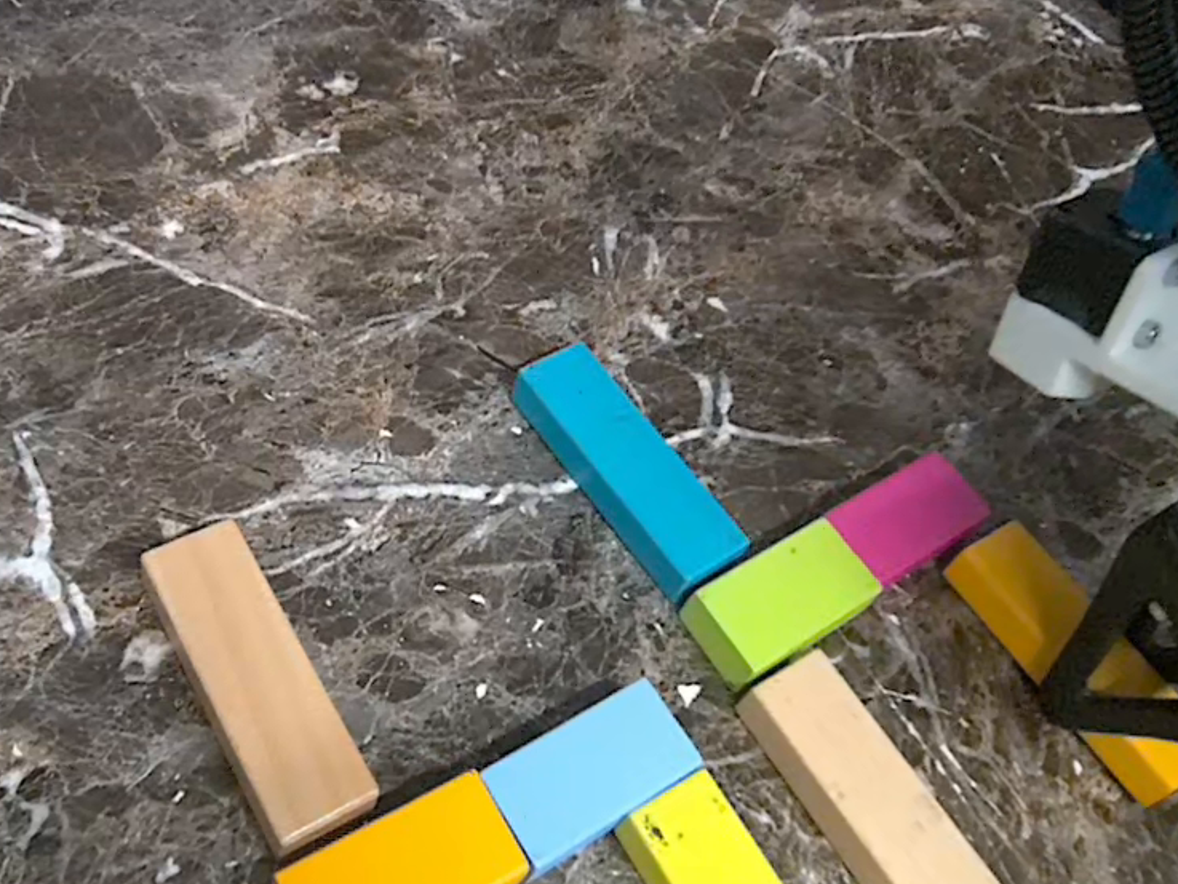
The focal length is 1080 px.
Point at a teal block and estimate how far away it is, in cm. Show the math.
Position in the image: (628, 464)
Endpoints: (535, 362), (713, 576)
Span in pixels = √((713 - 535)² + (576 - 362)²) = 278 px
Real span ≈ 9.1 cm
Distance from the camera = focal length · real span / span in pixels = 1080 · 9.1 / 278 = 35.4 cm
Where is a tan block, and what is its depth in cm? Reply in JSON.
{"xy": [878, 817], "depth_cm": 30.7}
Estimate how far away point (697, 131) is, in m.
0.474
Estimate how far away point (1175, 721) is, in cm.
29.1
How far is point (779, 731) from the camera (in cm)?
31.8
